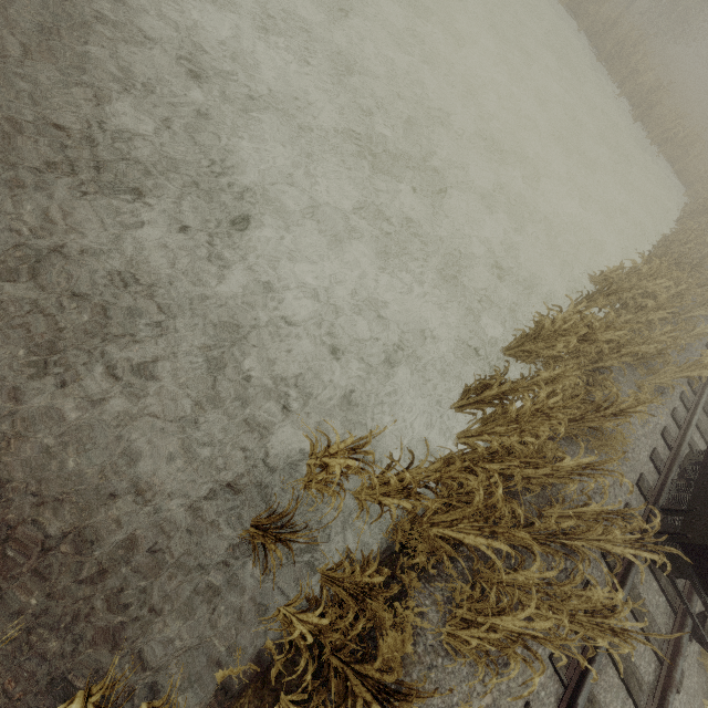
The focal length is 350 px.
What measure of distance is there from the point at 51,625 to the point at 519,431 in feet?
18.4

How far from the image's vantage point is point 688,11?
2397 centimetres

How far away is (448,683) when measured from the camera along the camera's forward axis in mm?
4109

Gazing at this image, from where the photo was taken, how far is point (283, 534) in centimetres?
349

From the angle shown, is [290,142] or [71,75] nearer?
[71,75]

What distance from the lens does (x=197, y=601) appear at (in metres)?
3.71

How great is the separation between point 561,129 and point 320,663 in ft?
62.8

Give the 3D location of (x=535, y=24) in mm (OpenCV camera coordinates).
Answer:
(9092, -16444, 17688)

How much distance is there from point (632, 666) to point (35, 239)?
1000cm

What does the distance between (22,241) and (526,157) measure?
13.6 metres

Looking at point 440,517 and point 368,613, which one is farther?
point 440,517

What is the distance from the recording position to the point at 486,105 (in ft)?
38.3

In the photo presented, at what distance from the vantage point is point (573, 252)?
37.7 ft

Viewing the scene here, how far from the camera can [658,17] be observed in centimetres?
2656

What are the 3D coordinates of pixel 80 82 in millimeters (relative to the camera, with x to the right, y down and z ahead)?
(-3716, -3686, 4805)

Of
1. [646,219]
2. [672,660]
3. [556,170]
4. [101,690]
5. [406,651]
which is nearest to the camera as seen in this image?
[101,690]

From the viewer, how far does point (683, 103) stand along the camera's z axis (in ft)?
93.2

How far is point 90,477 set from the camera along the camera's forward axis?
3.59 metres

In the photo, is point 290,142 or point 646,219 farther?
point 646,219

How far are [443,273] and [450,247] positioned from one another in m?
0.90

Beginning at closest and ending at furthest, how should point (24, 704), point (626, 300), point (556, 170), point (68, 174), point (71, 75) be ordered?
point (24, 704)
point (68, 174)
point (71, 75)
point (626, 300)
point (556, 170)

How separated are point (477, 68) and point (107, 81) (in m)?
12.3

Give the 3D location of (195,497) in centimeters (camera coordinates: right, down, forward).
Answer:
(-179, 162, 400)
